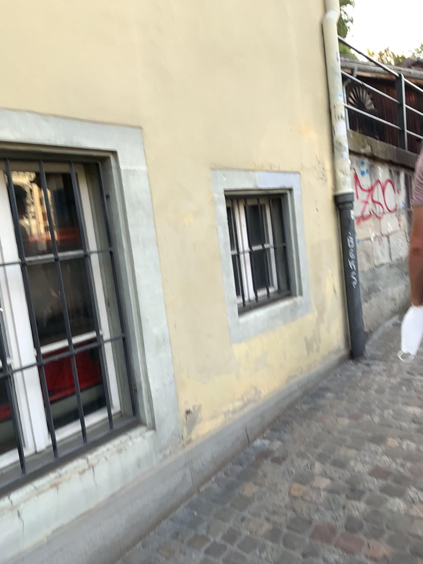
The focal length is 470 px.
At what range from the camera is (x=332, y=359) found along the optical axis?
3.76m

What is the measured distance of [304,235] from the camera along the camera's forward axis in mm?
3504

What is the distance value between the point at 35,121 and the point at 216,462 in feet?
6.31

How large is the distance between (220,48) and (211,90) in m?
0.29

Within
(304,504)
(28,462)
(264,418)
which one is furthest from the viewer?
(264,418)

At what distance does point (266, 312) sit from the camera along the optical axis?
10.2 feet

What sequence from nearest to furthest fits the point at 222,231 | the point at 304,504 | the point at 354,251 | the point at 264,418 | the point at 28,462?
the point at 28,462, the point at 304,504, the point at 222,231, the point at 264,418, the point at 354,251

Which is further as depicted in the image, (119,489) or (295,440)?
(295,440)

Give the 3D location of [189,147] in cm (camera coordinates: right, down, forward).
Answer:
(-12, -71, 254)

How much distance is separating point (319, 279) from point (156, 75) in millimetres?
1982

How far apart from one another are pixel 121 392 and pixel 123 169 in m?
1.08

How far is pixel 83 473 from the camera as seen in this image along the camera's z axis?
2.00m

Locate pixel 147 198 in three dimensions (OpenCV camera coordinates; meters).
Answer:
(-0.32, -0.40, 2.30)

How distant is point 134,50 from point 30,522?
209 centimetres

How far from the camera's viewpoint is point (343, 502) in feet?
7.28

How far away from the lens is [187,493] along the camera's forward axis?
2416 mm

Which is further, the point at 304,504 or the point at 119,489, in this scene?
the point at 304,504

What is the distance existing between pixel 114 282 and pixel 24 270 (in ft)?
1.42

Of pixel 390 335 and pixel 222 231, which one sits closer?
pixel 222 231

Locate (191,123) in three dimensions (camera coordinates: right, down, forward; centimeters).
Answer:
(-11, -85, 256)

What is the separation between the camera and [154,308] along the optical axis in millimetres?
2324

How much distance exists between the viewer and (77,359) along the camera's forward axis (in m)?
2.44

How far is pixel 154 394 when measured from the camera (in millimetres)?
2303
